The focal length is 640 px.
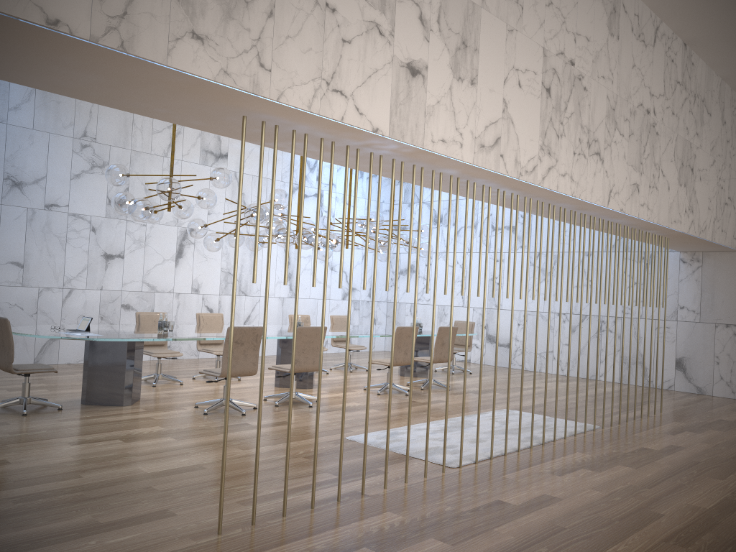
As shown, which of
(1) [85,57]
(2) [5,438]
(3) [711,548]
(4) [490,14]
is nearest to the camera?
(1) [85,57]

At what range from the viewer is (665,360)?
11531 millimetres

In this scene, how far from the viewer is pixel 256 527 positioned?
3.84m

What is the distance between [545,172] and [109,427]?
4825mm

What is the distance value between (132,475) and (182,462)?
0.49 m

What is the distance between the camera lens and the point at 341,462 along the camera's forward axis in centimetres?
440

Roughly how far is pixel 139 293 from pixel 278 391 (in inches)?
158

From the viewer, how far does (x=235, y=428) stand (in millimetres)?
6463

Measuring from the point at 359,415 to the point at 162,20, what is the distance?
212 inches

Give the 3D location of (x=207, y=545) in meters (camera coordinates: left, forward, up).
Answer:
(0.89, 3.54, -1.49)

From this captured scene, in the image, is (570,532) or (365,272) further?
(365,272)

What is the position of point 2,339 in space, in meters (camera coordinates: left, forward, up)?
(3.80, 6.63, -0.66)

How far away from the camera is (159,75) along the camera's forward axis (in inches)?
128

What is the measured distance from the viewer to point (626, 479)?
5349mm

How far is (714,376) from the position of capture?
36.0ft

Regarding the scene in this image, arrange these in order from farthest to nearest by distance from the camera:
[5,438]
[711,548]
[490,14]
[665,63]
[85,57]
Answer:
1. [665,63]
2. [5,438]
3. [490,14]
4. [711,548]
5. [85,57]

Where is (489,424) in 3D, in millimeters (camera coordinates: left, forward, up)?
(-1394, 7293, -1698)

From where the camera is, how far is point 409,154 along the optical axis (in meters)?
4.77

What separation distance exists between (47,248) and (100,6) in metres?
8.47

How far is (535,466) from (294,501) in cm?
235

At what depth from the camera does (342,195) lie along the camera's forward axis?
1506 centimetres

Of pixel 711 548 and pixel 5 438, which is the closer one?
pixel 711 548

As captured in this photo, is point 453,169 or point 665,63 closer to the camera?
point 453,169
